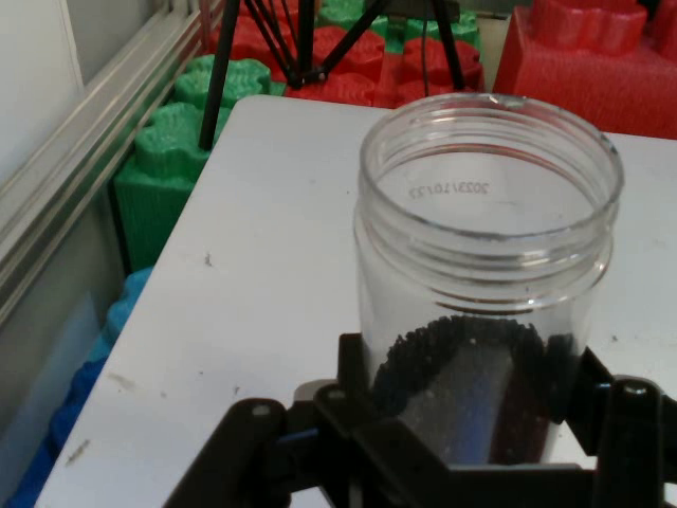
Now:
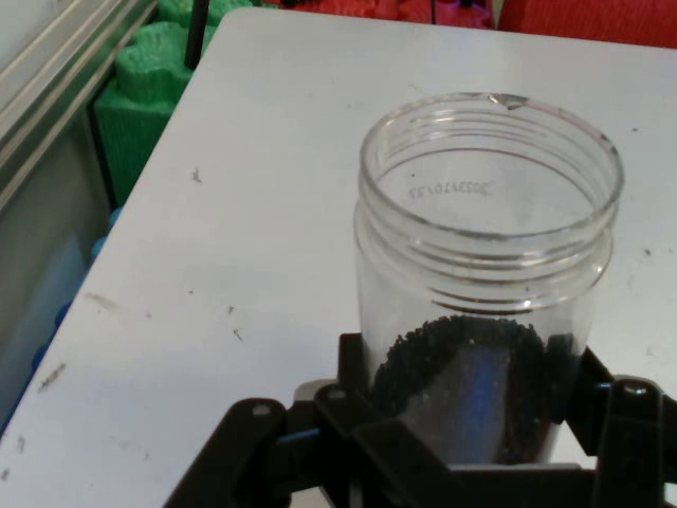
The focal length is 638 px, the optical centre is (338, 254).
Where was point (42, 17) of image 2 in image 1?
[69, 101]
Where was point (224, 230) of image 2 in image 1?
[232, 312]
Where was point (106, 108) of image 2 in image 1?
[125, 183]
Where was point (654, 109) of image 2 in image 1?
[627, 197]
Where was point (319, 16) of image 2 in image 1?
[323, 103]
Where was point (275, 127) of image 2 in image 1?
[280, 212]
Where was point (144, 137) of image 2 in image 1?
[159, 209]
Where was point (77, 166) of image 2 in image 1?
[94, 232]
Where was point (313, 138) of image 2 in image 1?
[315, 223]
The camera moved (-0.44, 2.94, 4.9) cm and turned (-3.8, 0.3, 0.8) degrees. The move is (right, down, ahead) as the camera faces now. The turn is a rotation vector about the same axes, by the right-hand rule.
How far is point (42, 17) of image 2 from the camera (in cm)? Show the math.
Same point in image 1: (69, 101)
Lens distortion: small
Without the rotation = (69, 101) rotated by (3.8, -0.3, -0.8) degrees = (58, 59)
Disparity in y = 59 - 17 = 42 px
Pixels from centre = 59 - 254 = -195 px
Depth = (focal length * move down - pixels from centre * move ahead) / disparity = (638 * 2.94 - (-195) * 4.9) / 42 = (1875.72 - (-955.5)) / 42 = 2831.22 / 42 = 67.4 cm
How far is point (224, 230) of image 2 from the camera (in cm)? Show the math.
Same point in image 1: (232, 312)
Lens distortion: small
Without the rotation = (232, 312) rotated by (3.8, -0.3, -0.8) degrees = (230, 271)
Disparity in y = 271 - 230 = 41 px
Pixels from centre = 271 - 254 = 17 px
Depth = (focal length * move down - pixels from centre * move ahead) / disparity = (638 * 2.94 - 17 * 4.9) / 41 = (1875.72 - 83.3) / 41 = 1792.42 / 41 = 43.7 cm
